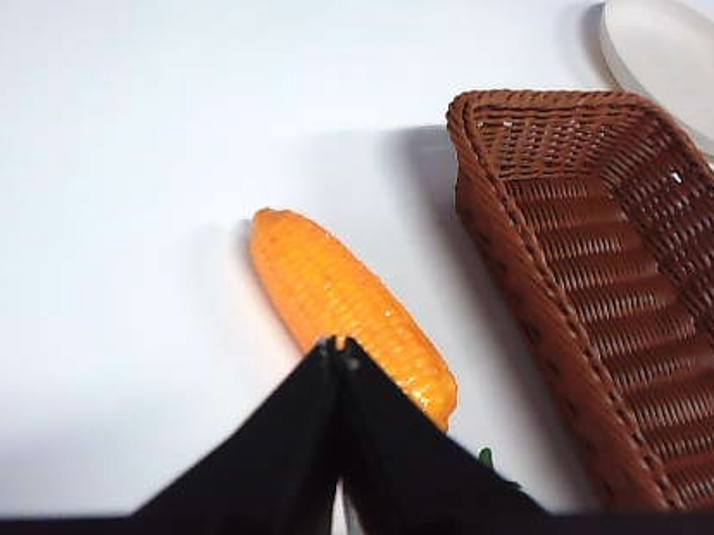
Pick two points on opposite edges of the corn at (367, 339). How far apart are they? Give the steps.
Actual span ≈ 12.6 cm
Edge pixels: (254, 232), (448, 415)
Span in the image = √((448 - 254)² + (415 - 232)²) = 267 px
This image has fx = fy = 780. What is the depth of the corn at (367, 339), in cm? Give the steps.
Depth = focal length × actual span / span in the image = 780 × 12.6 / 267 = 36.8 cm
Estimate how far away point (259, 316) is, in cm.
38.9
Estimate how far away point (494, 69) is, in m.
0.605
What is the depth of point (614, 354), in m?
0.442
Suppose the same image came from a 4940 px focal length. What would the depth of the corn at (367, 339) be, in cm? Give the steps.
Depth = focal length × actual span / span in the image = 4940 × 12.6 / 267 = 233.1 cm
